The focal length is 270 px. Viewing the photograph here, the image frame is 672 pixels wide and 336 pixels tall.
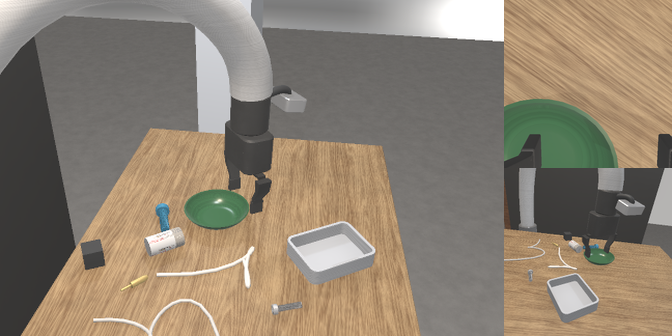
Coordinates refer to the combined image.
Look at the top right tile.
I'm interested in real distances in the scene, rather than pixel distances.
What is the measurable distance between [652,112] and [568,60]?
8.3 centimetres

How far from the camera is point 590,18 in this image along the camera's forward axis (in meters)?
0.211

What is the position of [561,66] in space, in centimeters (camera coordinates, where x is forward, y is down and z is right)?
(21.9, -1.5, -2.1)

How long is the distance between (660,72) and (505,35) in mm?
128

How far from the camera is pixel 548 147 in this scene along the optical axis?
0.753ft

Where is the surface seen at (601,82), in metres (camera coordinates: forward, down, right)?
(0.223, -0.001, 0.011)

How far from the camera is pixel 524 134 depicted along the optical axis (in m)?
0.226

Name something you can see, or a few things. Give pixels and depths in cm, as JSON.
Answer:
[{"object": "bowl", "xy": [556, 129], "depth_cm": 22.6}]

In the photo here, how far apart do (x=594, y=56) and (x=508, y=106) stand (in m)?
0.077

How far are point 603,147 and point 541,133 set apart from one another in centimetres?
5.3

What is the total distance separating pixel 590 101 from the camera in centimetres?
22.6

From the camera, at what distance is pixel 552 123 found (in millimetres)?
224

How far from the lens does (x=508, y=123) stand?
0.217 metres

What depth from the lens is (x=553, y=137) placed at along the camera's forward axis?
228 mm

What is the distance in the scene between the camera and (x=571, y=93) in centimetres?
22.4
